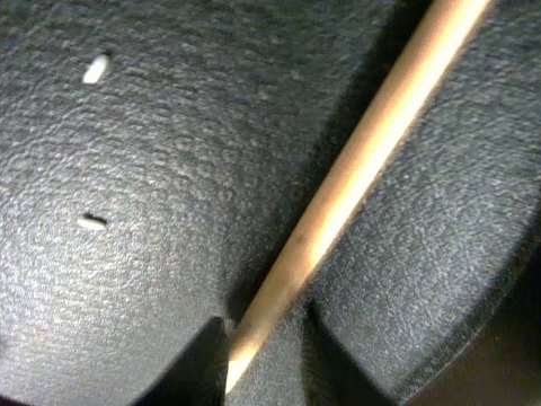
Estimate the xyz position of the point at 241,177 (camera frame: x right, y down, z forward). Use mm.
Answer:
(-6, -5, 73)

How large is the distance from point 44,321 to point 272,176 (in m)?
0.089

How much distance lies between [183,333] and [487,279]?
0.079 meters

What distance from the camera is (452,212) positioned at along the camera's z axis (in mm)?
73

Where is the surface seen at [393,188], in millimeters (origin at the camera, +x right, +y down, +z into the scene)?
(24, -3, 71)

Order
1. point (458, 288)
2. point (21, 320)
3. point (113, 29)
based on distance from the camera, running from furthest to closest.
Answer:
point (21, 320)
point (458, 288)
point (113, 29)

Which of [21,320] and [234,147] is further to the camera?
[21,320]

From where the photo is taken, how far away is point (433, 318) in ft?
0.291

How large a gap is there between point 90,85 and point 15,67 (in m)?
0.014

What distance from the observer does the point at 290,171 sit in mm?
71

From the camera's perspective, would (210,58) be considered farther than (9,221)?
No

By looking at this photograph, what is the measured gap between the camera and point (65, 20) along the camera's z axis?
0.060 m

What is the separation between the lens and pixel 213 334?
0.081 meters

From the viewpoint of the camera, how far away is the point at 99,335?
4.30 inches

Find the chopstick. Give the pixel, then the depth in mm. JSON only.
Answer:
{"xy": [358, 169], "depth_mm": 67}

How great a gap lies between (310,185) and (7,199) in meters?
0.070

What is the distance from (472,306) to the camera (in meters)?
0.085

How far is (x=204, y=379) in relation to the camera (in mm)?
63
